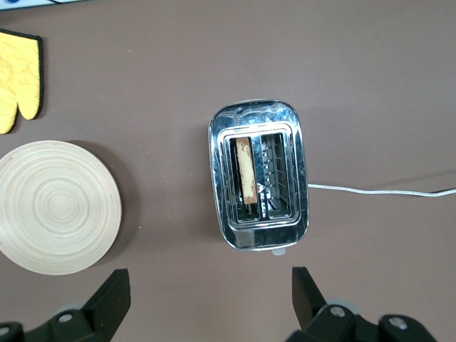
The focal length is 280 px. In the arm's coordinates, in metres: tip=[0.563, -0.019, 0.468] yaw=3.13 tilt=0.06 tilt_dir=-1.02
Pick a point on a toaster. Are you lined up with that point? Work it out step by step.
Toaster: at (258, 170)
Going straight down, the gripper lands at: (226, 196)
Offset right in the picture ~ 0.054 m
Offset up in the picture ~ 0.042 m
Picture right, in the arm's axes = (cos(yaw), sin(yaw)) = (cos(3.13), sin(3.13)) = (-1.000, 0.012)
Picture up, in the arm's axes = (-sin(yaw), cos(yaw)) = (-0.012, -1.000)
Move = offset right * picture right + offset up * picture up = 0.054 * (-1.000, 0.012) + 0.042 * (-0.012, -1.000) = (-0.055, -0.041) m
Goal = tip + move = (0.563, -0.019) + (-0.055, -0.041) = (0.508, -0.060) m
Distance to move = sqrt((-0.055)**2 + (-0.041)**2) = 0.069 m
Lined up (within 0.02 m)? 0.069 >= 0.02, so no
